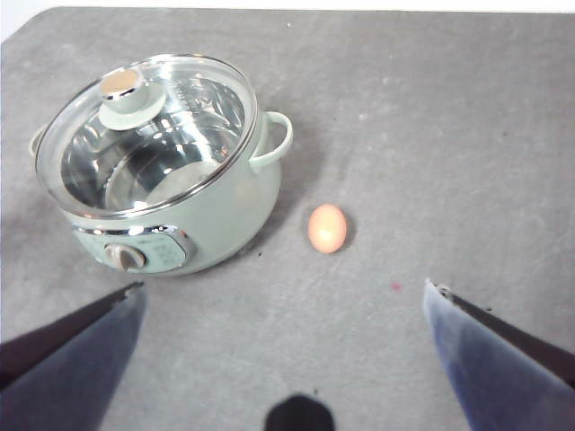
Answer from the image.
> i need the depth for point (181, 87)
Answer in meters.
I'd estimate 0.469 meters.
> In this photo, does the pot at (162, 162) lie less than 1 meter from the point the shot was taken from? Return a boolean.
True
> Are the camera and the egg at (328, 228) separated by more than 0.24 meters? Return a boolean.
True
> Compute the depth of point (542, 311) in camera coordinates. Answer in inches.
Maybe 15.1 inches.
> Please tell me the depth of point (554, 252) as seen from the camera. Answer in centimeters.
41.4 centimeters.
